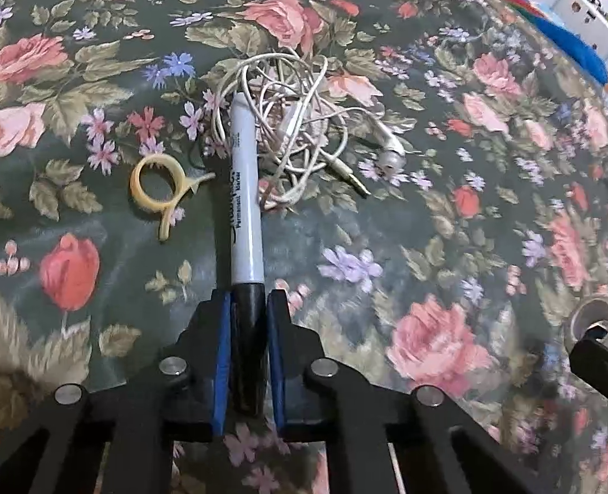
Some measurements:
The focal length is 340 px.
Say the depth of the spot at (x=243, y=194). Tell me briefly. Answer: From the lens, the spot at (x=243, y=194) is about 128mm away.
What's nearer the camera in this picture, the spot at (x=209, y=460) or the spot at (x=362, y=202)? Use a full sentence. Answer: Measured from the camera, the closer of the spot at (x=209, y=460) and the spot at (x=362, y=202) is the spot at (x=209, y=460).
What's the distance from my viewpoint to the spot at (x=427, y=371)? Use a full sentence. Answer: The picture puts the spot at (x=427, y=371) at a depth of 143mm.
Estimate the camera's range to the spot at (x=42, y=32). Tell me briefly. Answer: The depth of the spot at (x=42, y=32) is 123mm.
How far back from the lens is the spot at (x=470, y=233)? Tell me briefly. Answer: The depth at the spot at (x=470, y=233) is 181mm.
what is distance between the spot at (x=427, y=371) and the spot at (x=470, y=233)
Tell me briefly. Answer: Straight-line distance, the spot at (x=427, y=371) to the spot at (x=470, y=233): 83mm.
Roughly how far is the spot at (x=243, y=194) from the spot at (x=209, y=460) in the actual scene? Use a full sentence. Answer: The straight-line distance between the spot at (x=243, y=194) and the spot at (x=209, y=460) is 104mm.
